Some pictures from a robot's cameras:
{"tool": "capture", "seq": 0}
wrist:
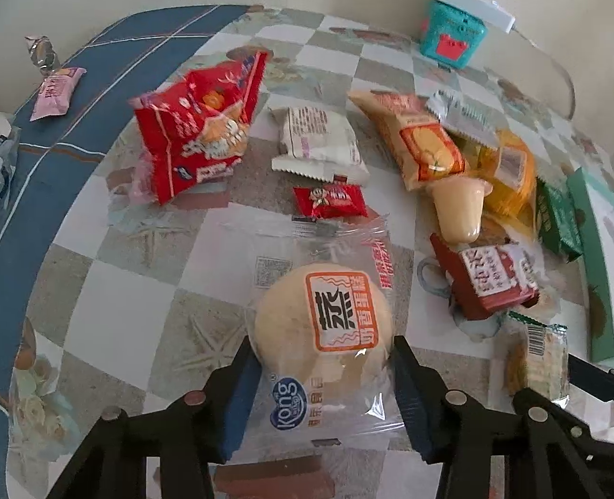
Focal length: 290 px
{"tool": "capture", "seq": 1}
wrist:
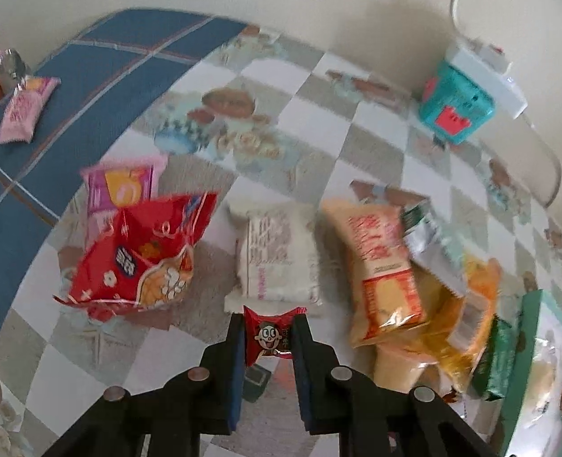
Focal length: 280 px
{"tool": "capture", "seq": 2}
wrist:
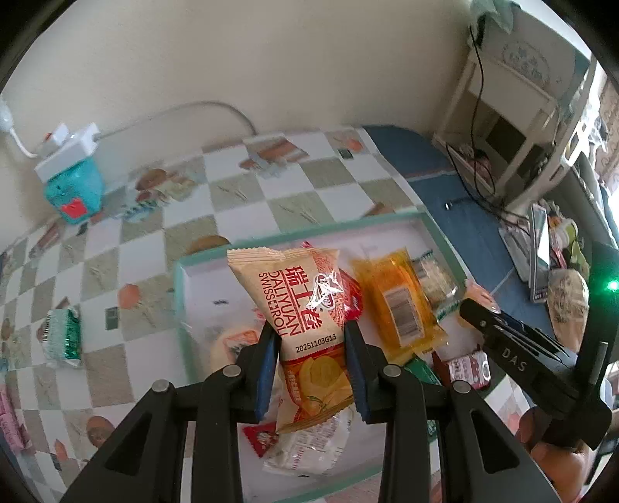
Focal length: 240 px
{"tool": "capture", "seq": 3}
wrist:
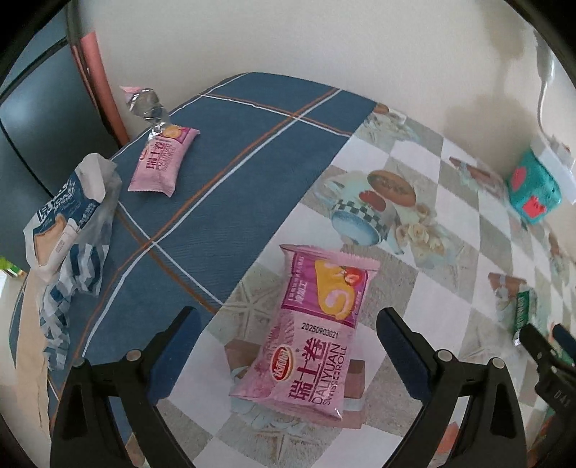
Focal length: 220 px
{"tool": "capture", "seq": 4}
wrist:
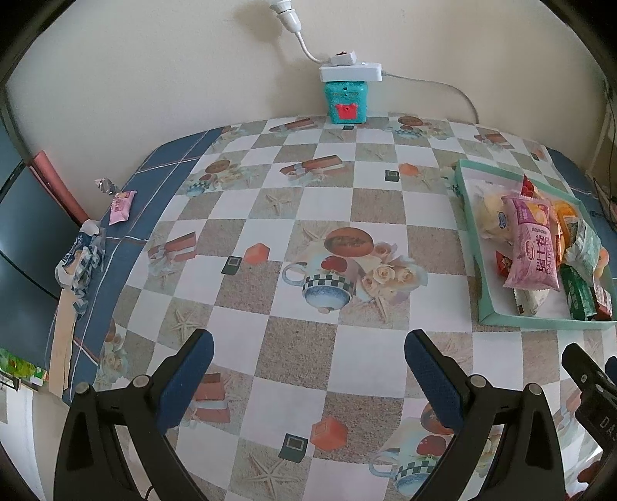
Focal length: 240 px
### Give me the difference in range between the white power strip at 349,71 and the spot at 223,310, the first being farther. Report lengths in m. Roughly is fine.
I'd say 0.08 meters.

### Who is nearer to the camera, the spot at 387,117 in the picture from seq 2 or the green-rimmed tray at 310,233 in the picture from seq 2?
The green-rimmed tray at 310,233 in the picture from seq 2 is in front.

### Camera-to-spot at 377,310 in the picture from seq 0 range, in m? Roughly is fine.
Somewhere near 0.11 meters.

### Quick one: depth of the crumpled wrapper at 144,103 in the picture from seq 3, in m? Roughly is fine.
Roughly 0.14 meters from the viewpoint.

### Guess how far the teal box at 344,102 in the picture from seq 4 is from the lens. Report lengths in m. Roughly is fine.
About 0.36 meters.

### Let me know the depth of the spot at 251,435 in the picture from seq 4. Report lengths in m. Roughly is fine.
0.16 meters or so.

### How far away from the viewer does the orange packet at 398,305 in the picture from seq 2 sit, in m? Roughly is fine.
Depth: 0.19 meters.

